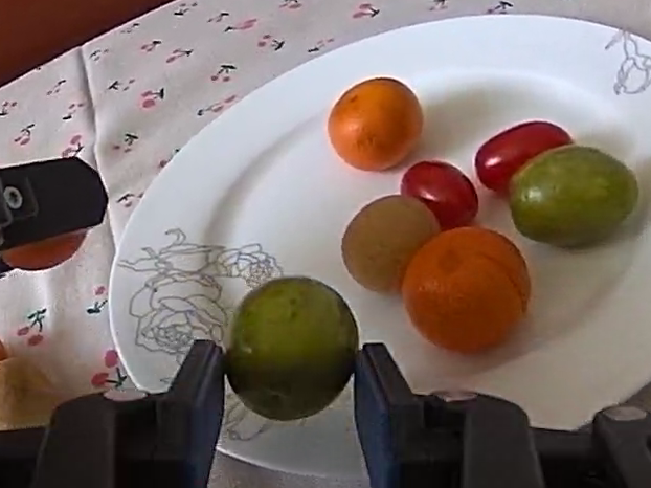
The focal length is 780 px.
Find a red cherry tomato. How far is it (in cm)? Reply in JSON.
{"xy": [442, 189], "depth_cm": 22.0}
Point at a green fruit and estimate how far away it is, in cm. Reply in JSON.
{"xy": [576, 194], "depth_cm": 19.3}
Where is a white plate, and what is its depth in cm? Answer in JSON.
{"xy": [255, 198], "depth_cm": 27.3}
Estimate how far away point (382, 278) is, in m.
0.206
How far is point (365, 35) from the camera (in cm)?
35.0
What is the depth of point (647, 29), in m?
0.279
